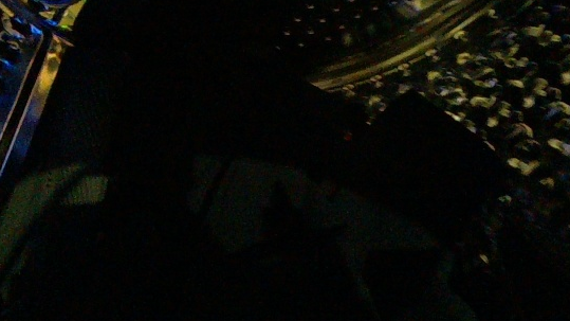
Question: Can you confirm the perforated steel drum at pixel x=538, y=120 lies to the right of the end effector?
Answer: Yes.

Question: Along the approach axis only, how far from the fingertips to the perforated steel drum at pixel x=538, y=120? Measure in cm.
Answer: Roughly 20.3 centimetres ahead of the tips.

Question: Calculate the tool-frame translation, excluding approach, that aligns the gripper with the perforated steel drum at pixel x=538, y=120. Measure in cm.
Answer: Shift 18.1 centimetres right and 7.3 centimetres down.

